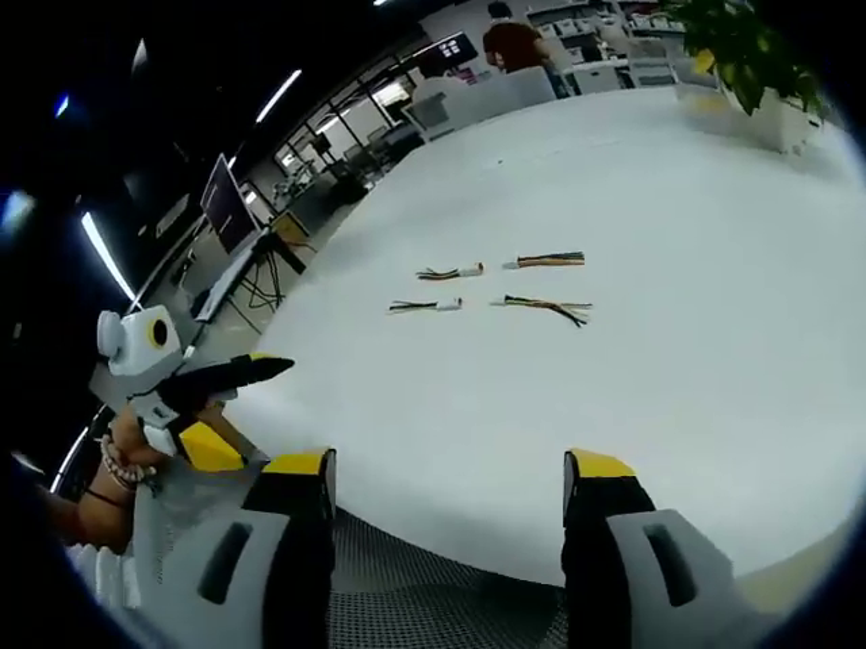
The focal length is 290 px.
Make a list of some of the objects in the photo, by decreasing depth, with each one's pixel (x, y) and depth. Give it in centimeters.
- office chair: [359, 158], 436.3 cm
- office chair: [430, 116], 197.6 cm
- white desk partition: [497, 95], 83.5 cm
- black monitor: [222, 203], 55.6 cm
- wire cable connector: [428, 273], 35.0 cm
- wire cable connector: [397, 307], 33.9 cm
- wire cable connector: [577, 257], 24.5 cm
- wire cable connector: [577, 313], 21.1 cm

